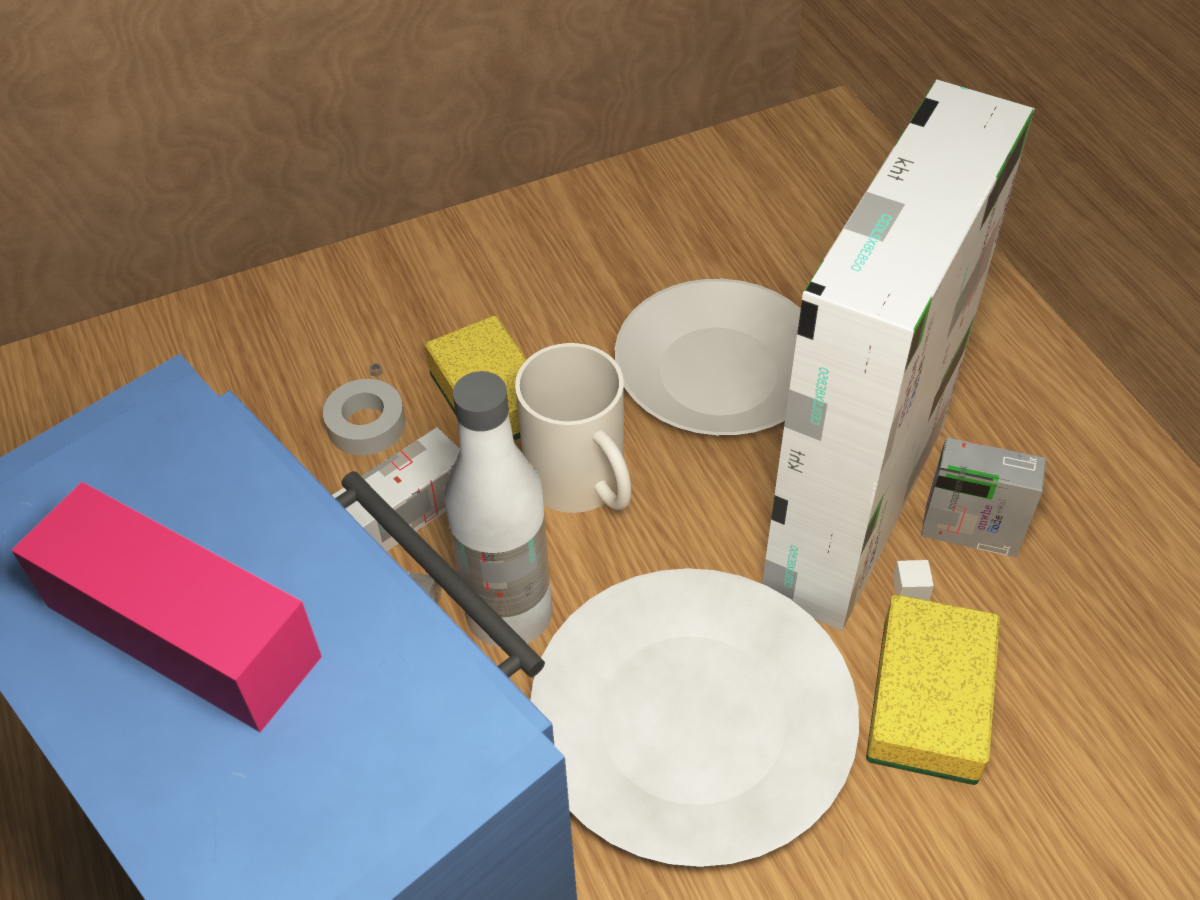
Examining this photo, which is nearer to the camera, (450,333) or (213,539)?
(213,539)

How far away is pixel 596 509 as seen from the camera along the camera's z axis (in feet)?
3.244

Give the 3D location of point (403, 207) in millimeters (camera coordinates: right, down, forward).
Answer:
(-190, -235, 1316)

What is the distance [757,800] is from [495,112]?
71.8 cm

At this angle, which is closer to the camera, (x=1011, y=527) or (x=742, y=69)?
(x=1011, y=527)

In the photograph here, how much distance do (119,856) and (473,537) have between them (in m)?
0.319

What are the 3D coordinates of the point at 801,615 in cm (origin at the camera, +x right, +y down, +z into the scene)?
(13.5, 11.1, 90.9)

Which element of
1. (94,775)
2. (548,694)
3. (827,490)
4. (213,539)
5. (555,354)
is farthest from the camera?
(555,354)

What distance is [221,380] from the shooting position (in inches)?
42.22

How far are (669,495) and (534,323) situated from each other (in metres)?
0.203

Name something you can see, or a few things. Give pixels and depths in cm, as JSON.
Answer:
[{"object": "block", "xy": [913, 579], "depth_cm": 92.2}, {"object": "mug", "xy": [574, 445], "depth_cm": 92.6}]

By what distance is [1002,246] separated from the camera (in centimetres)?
219.8

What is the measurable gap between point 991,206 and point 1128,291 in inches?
58.13

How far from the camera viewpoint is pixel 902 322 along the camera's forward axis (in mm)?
692

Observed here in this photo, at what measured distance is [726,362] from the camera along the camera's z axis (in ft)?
3.508

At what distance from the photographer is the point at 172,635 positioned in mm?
553

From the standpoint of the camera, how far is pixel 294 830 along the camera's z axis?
1.799 ft

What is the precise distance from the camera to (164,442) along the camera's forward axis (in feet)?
2.212
